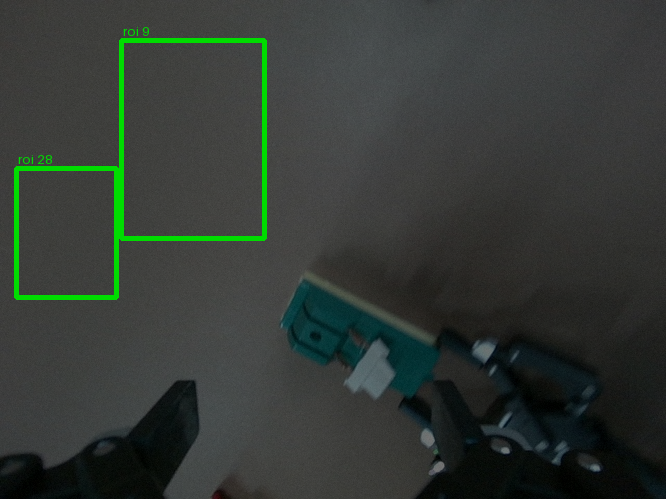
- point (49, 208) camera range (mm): 344
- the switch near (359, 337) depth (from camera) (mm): 289
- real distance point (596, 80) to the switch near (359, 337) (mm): 229
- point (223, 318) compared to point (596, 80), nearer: point (596, 80)
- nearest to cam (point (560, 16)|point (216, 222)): point (560, 16)
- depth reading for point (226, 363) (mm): 359
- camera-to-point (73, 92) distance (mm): 313
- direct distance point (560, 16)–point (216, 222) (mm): 276
